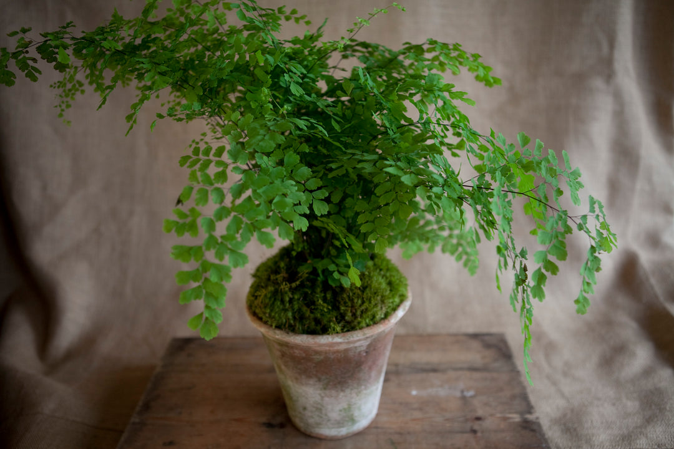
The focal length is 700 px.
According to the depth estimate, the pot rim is 57.8 cm from the camera.
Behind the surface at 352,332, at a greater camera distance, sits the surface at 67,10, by 24.6 cm.
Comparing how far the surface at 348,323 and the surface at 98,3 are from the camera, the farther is the surface at 98,3.
